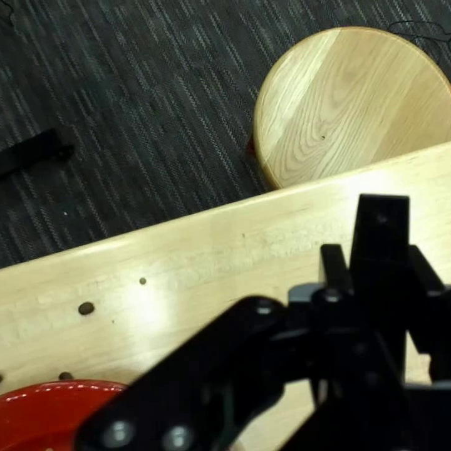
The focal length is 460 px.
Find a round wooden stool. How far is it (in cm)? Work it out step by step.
Position in the image: (358, 114)
Opposite edges: (253, 125), (440, 70)
Apparent span = sqrt((440 - 253)^2 + (125 - 70)^2) = 195 px
Actual span ≈ 32.2 cm
Depth = focal length * actual span / apparent span = 460 * 32.2 / 195 = 76.0 cm
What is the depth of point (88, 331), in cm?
33.6
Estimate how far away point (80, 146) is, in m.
1.351
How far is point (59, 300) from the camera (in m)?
0.335
